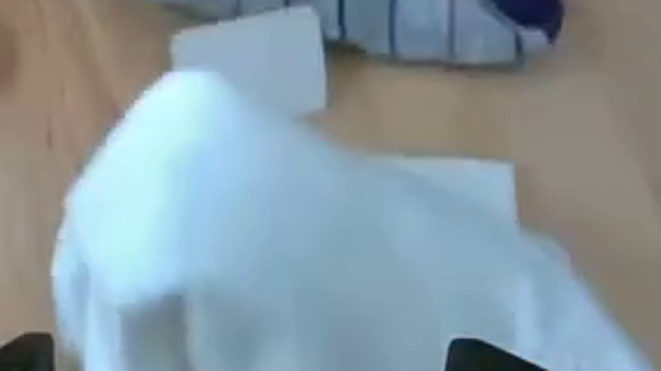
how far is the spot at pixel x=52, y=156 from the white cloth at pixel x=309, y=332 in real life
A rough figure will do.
4 in

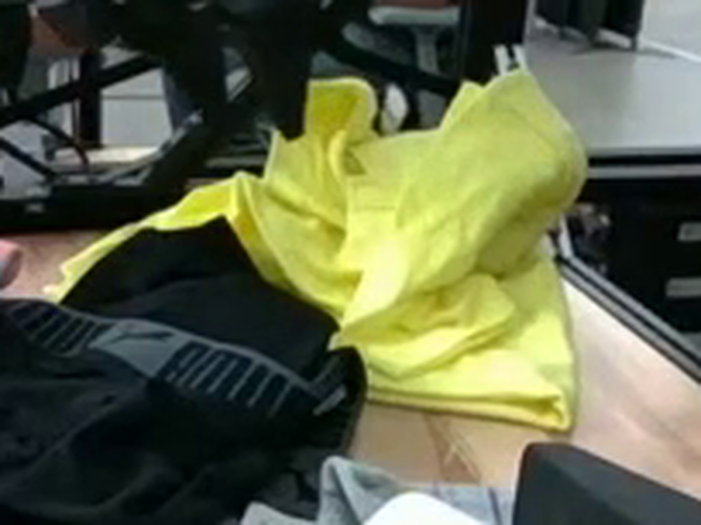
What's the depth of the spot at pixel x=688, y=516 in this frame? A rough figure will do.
4 in

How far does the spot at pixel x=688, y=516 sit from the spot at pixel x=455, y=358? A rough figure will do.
19 in

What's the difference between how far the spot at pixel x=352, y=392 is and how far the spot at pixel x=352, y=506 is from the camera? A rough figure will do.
5 in

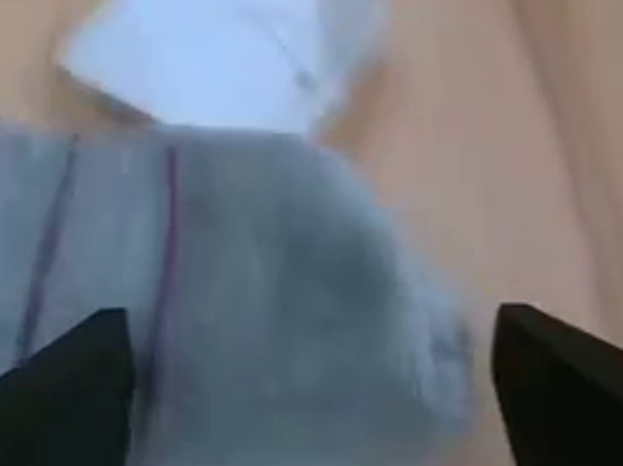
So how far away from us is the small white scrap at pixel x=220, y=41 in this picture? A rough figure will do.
5 in

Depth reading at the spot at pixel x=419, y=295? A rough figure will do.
5 in

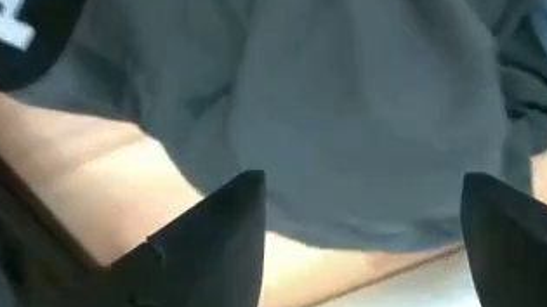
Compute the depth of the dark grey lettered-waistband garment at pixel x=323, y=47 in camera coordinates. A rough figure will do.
6 in

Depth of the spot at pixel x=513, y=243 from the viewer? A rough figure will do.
3 in

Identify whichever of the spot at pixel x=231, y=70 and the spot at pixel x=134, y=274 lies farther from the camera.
The spot at pixel x=231, y=70

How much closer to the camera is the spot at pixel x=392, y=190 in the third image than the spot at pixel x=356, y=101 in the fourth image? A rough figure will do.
1 in

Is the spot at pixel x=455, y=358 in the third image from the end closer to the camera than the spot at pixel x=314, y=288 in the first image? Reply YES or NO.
NO

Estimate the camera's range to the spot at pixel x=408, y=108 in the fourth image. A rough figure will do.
6 in

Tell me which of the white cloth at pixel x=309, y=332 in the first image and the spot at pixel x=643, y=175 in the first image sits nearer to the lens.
The white cloth at pixel x=309, y=332 in the first image

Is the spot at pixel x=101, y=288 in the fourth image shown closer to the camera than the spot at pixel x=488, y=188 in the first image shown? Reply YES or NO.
YES

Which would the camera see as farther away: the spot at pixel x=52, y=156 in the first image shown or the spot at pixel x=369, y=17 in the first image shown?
The spot at pixel x=369, y=17 in the first image shown

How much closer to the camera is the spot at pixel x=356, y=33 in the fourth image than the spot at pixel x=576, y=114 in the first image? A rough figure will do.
6 in

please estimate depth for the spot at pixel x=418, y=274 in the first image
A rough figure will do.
7 in

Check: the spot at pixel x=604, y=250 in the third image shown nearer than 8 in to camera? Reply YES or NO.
YES

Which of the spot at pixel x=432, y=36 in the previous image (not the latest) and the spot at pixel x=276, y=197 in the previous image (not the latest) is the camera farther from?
The spot at pixel x=432, y=36 in the previous image (not the latest)

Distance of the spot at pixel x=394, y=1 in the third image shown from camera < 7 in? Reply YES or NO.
YES

